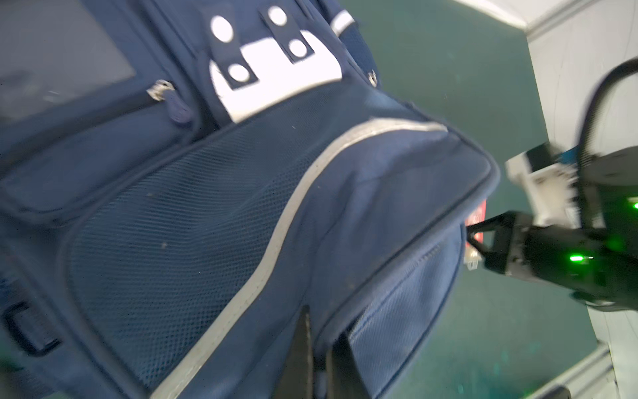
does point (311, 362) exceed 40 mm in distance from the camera Yes.
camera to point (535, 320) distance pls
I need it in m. About 0.412 m.
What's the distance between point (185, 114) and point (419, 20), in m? About 0.447 m.
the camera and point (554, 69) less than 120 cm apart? Yes.
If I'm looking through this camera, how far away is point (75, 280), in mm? About 114 mm.
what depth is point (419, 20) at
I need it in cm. About 40.9 cm.
